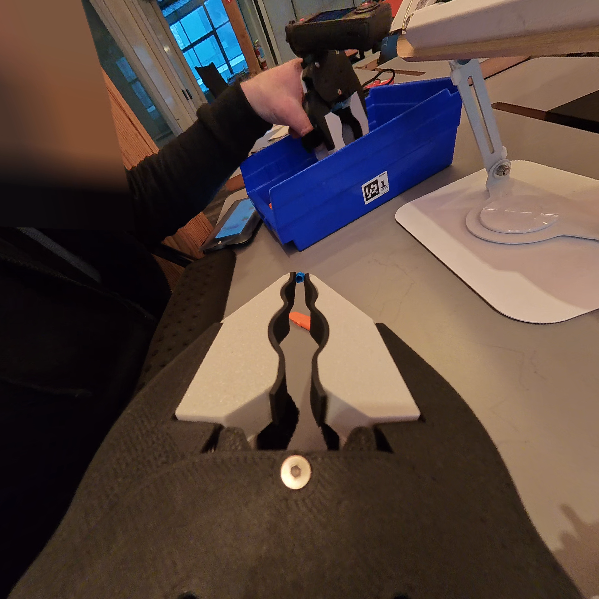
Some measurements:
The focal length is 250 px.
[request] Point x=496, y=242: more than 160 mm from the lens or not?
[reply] yes
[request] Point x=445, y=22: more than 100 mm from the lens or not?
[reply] yes
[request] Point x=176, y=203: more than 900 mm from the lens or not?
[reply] no
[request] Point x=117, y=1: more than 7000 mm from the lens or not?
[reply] no
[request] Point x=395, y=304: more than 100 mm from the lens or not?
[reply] yes
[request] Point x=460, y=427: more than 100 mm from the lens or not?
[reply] no
